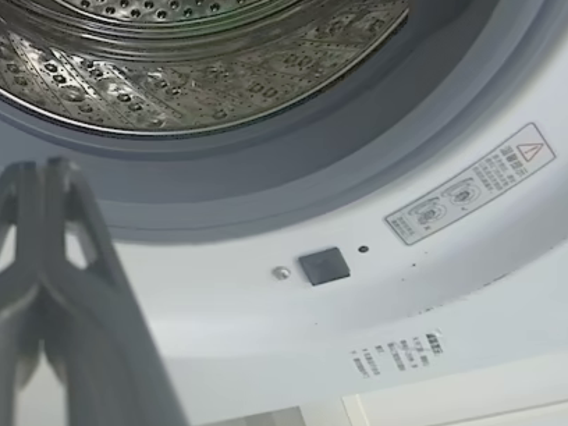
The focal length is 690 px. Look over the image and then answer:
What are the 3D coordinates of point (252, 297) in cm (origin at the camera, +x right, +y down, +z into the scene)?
(-2.0, 4.9, 42.3)

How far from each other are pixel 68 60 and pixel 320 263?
39.5cm

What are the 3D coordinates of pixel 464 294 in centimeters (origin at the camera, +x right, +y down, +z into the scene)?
(8.8, 4.1, 40.7)

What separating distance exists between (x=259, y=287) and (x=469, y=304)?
0.351 feet

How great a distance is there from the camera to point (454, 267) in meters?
0.409

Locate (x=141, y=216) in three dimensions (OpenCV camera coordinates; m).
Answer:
(-0.076, 0.003, 0.373)

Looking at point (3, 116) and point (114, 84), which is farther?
point (114, 84)

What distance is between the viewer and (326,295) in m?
0.426

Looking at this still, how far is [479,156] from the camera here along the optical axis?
37.0cm

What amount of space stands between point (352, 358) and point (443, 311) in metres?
0.059

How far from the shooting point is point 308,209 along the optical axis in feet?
1.246

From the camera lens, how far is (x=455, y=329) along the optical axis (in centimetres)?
42.4

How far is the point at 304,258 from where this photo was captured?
16.04 inches

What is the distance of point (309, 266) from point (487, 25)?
0.520 ft

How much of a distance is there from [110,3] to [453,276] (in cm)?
45.7

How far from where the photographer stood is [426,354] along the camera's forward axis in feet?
1.439

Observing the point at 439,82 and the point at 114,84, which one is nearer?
the point at 439,82

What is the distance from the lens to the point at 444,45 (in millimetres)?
346

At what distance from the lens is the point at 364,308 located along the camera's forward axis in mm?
426
